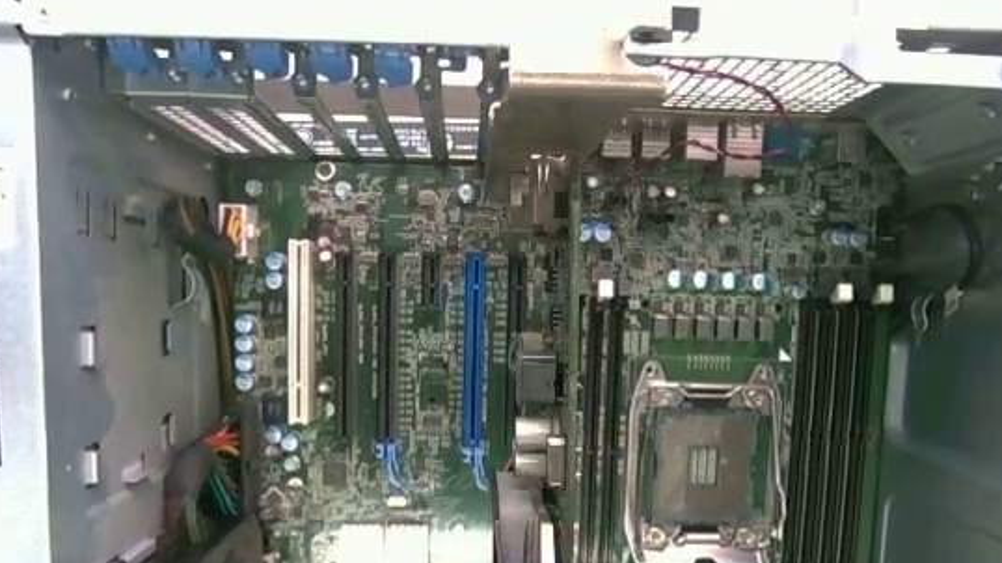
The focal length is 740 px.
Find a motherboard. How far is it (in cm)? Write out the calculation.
Position in the image: (405, 314)
Edge pixels: (243, 398), (876, 408)
Apparent size = sqrt((876 - 243)**2 + (408 - 398)**2) = 633 px
True size ~ 31.2 cm
Depth = focal length * true size / apparent size = 740 * 31.2 / 633 = 36.5 cm
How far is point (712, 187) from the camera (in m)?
0.35
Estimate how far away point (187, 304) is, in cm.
31.6
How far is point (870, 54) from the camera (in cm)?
21.6
